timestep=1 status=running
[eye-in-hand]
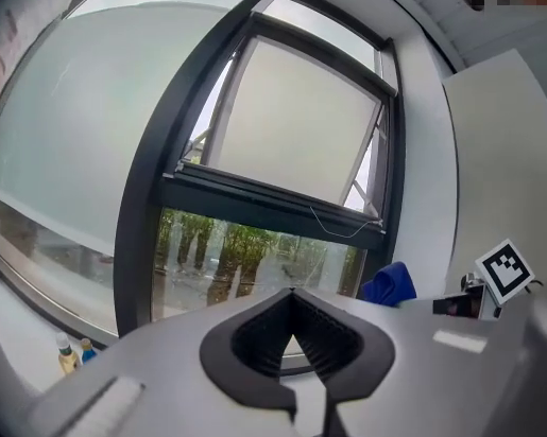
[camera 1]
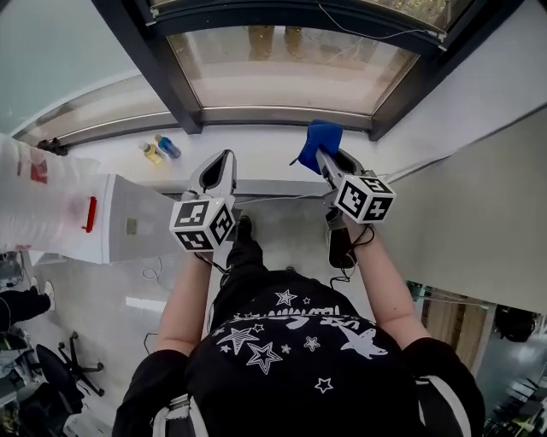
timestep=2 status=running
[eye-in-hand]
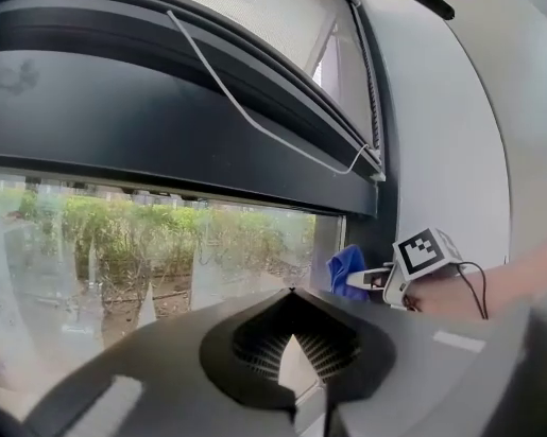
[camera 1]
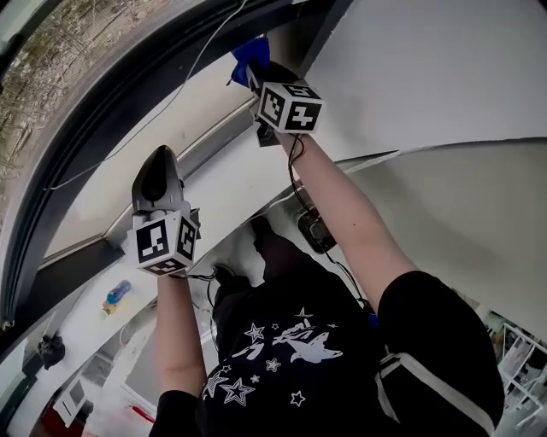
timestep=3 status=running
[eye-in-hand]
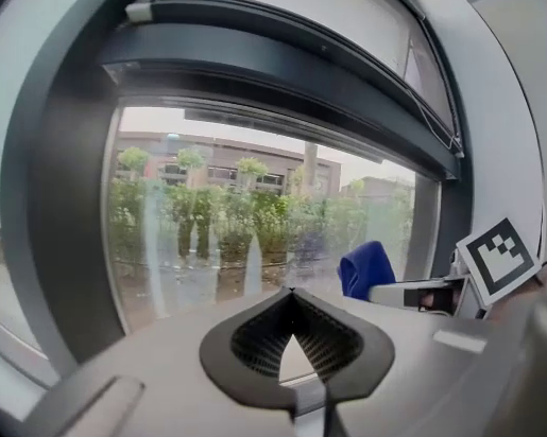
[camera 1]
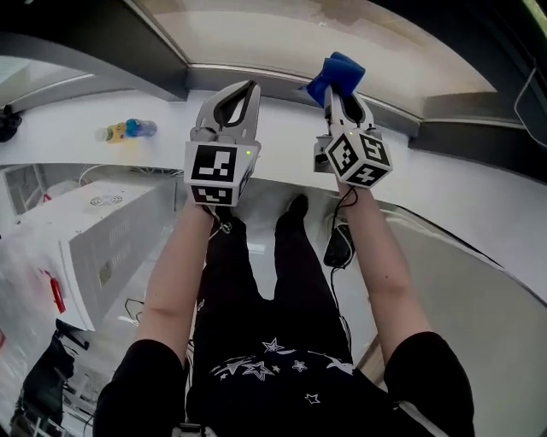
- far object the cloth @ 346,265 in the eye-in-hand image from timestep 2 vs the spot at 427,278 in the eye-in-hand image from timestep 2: the cloth @ 346,265 in the eye-in-hand image from timestep 2
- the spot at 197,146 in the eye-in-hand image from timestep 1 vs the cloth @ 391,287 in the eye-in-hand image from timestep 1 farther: the spot at 197,146 in the eye-in-hand image from timestep 1
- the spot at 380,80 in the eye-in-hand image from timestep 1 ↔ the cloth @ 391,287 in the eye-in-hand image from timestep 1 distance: 100.2 centimeters
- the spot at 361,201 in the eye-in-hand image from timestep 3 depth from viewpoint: 35.6 centimeters
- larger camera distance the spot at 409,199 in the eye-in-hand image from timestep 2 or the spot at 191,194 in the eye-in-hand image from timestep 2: the spot at 409,199 in the eye-in-hand image from timestep 2
